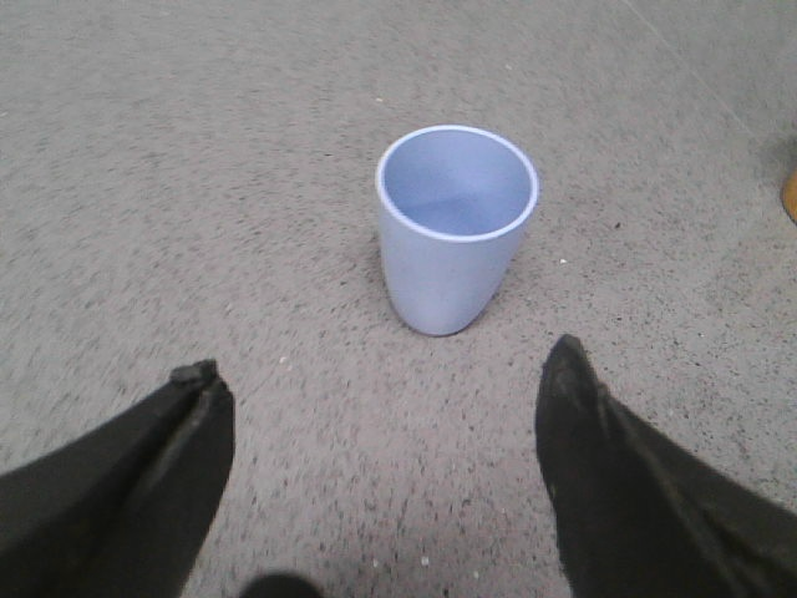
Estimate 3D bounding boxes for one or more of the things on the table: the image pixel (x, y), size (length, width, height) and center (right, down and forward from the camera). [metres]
light blue cup: [457, 203]; [0.077, 0.076, 0.107]; [0.026, -0.027, 0.335] m

